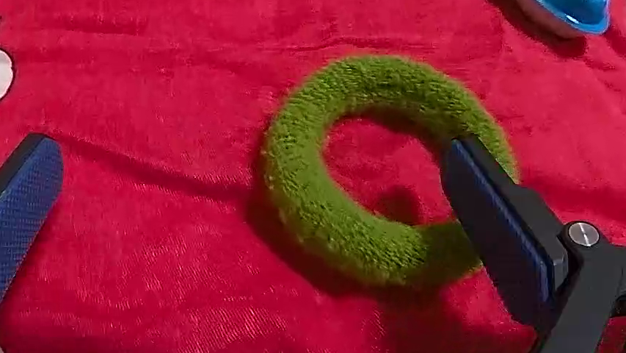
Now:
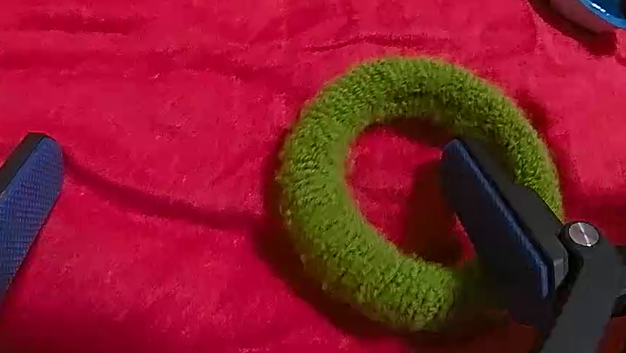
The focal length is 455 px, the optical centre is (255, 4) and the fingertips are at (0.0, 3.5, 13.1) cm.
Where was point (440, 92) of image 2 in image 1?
[405, 84]
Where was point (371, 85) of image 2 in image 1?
[344, 77]
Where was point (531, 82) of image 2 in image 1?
[496, 80]
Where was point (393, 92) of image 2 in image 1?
[364, 83]
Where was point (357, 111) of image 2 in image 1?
[332, 98]
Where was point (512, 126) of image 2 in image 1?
[472, 114]
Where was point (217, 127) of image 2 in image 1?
[211, 113]
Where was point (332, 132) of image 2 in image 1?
[309, 113]
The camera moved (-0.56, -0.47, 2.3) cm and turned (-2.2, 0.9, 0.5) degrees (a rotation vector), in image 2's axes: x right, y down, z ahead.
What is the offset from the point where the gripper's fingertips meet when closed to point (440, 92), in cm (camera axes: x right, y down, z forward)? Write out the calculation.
Same point in image 1: (405, 84)
Lens distortion: too large to triangulate
Estimated depth ≈ 12.0 cm
Right of the camera ≈ 5.3 cm
Down from the camera ≈ 2.5 cm
From the fingertips = (right, down, depth) − fingertips = (5.3, 2.5, 12.0) − (0.0, 3.5, 13.1) = (5.3, -1.0, -1.1) cm
Between the fingers? no
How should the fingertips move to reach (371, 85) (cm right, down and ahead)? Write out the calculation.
Same point in image 1: (344, 77)
Lens distortion: too large to triangulate
Estimated depth ≈ 12.1 cm
Right of the camera = (x − centre x) × depth / focal length = (371 − 255) × 12.1 / 455 = 3.1 cm
Down from the camera = (y − centre y) × depth / focal length = (85 − 4) × 12.1 / 455 = 2.2 cm
From the fingertips = (right, down, depth) − fingertips = (3.1, 2.2, 12.1) − (0.0, 3.5, 13.1) = (3.1, -1.3, -1.0) cm
Between the fingers? maybe
